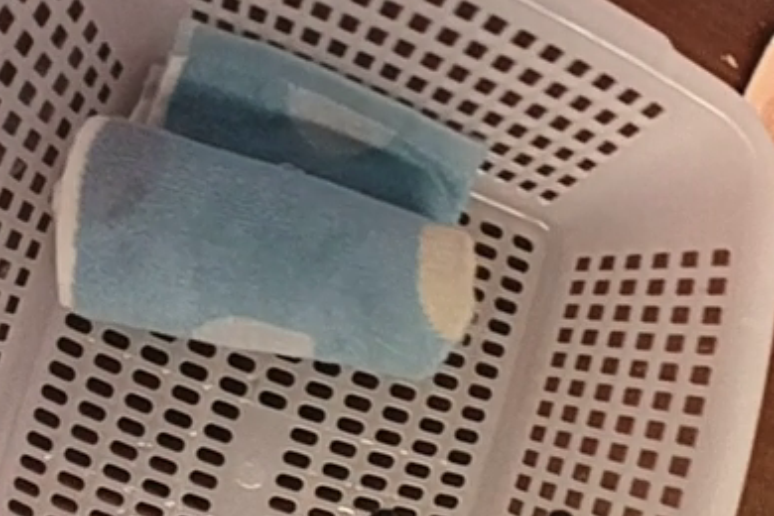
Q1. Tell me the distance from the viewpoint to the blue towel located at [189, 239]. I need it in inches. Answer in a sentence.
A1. The blue towel located at [189, 239] sits 7.2 inches from the camera.

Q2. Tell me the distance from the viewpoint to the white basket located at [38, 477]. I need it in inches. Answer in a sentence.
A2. The white basket located at [38, 477] sits 7.8 inches from the camera.

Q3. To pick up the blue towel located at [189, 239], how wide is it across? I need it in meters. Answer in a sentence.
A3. A grasp on the blue towel located at [189, 239] requires a jaw opening of about 0.060 meters.

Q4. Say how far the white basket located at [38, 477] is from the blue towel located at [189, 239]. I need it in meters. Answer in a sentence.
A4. Measured point to point, the white basket located at [38, 477] and the blue towel located at [189, 239] are 0.120 meters apart.

